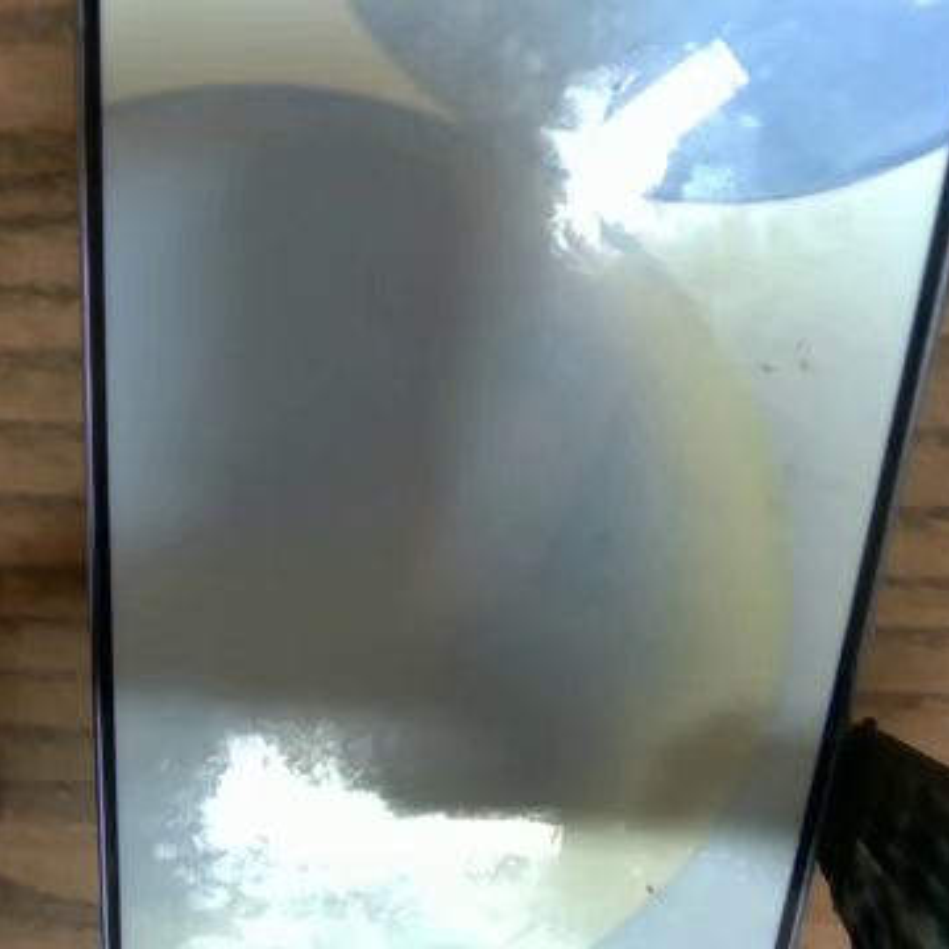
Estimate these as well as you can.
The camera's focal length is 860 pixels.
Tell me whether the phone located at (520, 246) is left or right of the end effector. Right
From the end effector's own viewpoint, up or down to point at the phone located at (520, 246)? Up
